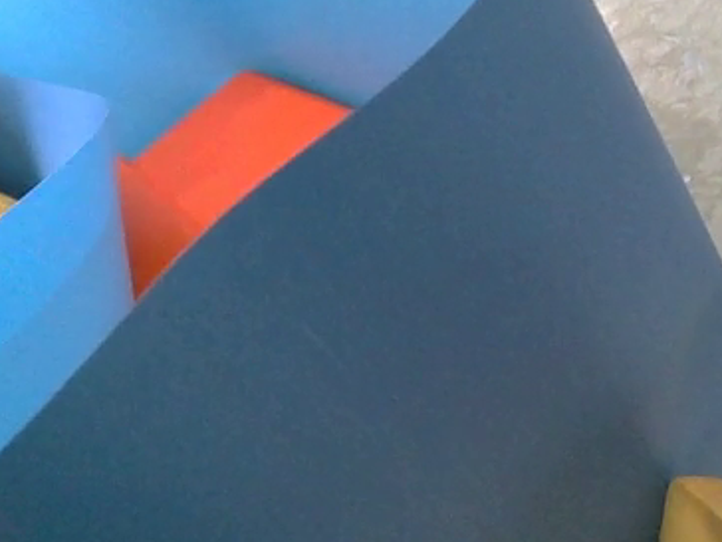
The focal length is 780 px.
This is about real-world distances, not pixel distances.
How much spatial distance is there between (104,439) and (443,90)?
0.039m

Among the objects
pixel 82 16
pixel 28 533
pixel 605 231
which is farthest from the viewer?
pixel 82 16

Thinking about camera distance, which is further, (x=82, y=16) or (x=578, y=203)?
(x=82, y=16)

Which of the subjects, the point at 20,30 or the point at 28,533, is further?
the point at 20,30

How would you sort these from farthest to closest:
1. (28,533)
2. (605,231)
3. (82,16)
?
1. (82,16)
2. (605,231)
3. (28,533)

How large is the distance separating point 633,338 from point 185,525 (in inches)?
2.00

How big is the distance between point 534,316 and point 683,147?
0.525ft

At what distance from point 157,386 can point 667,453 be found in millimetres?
62

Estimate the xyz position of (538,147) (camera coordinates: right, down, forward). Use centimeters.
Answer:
(1.7, -1.2, 7.3)

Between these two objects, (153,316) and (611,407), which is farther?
(611,407)

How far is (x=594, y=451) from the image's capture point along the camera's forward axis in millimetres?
86

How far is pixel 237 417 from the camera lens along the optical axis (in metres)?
0.065

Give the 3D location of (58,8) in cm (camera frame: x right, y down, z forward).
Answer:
(-6.9, -6.0, 17.7)

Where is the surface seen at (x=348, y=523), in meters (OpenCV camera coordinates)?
(-0.001, 0.023, 0.072)

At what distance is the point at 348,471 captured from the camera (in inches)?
2.78

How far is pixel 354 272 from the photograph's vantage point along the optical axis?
0.066 metres

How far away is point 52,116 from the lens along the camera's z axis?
0.171 metres

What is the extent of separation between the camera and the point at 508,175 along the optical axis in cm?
7.2

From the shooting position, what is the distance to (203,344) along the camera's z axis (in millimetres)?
62

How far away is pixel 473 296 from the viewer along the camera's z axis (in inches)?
2.86

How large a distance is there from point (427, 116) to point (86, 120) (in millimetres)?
122

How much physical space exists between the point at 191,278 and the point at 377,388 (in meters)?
0.020

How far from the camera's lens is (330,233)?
64 millimetres
